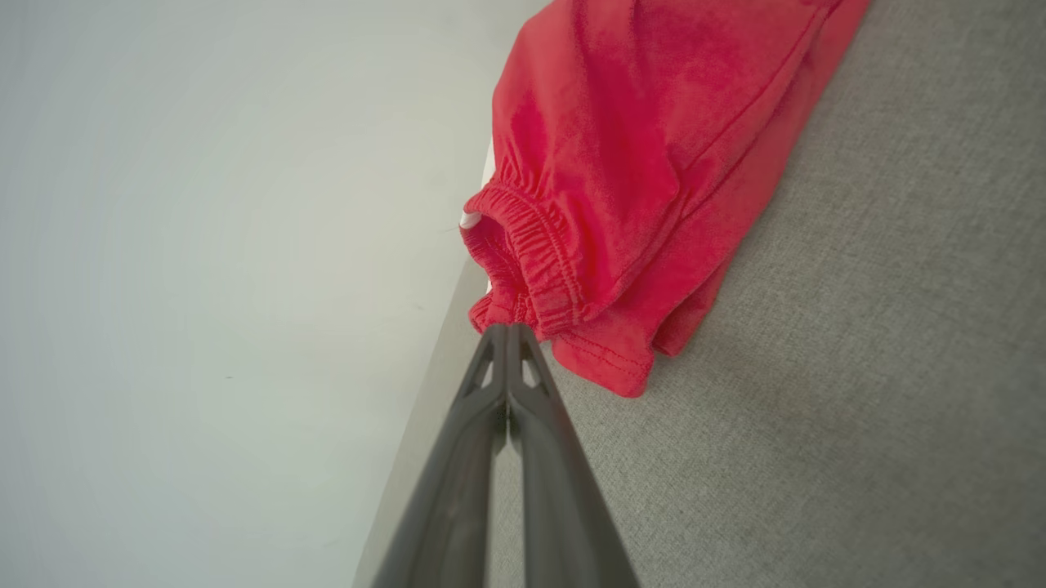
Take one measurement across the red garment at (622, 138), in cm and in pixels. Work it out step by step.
Real size ≈ 14.2 cm
Opposite edges: (501, 77), (761, 209)
Apparent size = sqrt((761 - 501)^2 + (209 - 77)^2) = 292 px
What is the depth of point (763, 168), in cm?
18.1
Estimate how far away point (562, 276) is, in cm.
18.5
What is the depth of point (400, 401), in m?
0.67
